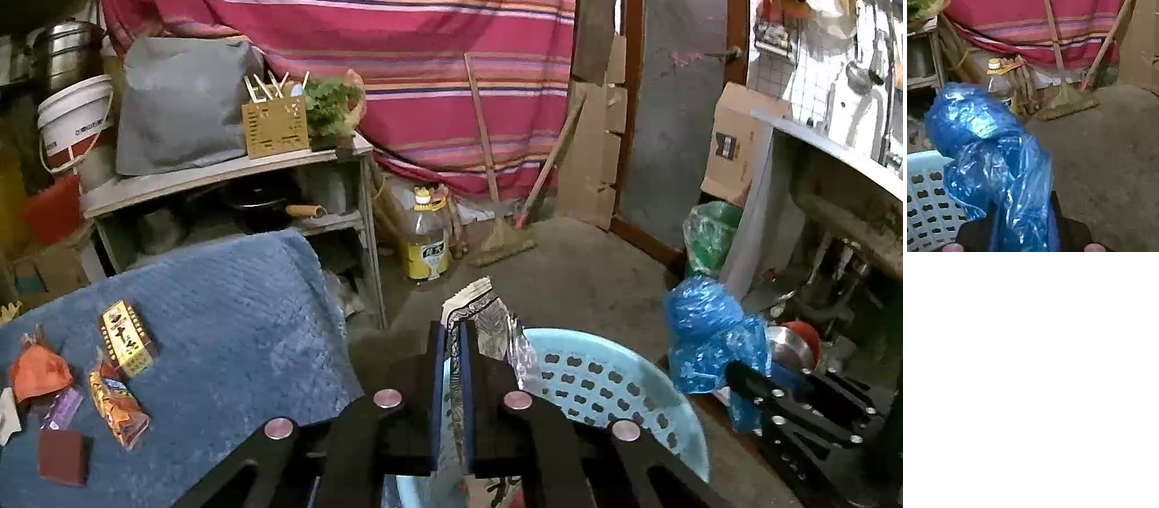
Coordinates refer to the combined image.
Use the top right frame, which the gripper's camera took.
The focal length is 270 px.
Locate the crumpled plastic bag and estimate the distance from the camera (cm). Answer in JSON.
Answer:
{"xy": [1003, 174], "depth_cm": 11.1}

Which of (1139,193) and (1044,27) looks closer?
(1139,193)

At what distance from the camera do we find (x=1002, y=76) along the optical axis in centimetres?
110.0

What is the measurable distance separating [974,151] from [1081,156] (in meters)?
0.977

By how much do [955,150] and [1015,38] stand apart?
122.8 centimetres

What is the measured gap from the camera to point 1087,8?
1297mm

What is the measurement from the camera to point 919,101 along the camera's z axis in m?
1.059

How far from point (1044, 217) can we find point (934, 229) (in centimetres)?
29.8

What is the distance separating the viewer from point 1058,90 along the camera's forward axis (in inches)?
55.00

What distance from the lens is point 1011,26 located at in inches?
48.78

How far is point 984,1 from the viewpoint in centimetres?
114.6

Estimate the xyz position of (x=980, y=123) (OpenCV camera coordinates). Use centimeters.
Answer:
(-2.3, -0.1, 11.9)

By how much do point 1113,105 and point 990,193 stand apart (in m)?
1.362

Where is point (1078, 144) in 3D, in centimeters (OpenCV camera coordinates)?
(19.3, 7.6, 112.9)

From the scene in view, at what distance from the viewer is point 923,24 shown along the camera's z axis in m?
0.766

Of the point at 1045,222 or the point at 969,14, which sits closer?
the point at 1045,222

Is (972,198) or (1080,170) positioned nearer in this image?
(972,198)

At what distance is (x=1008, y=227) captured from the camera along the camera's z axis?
3.90 inches
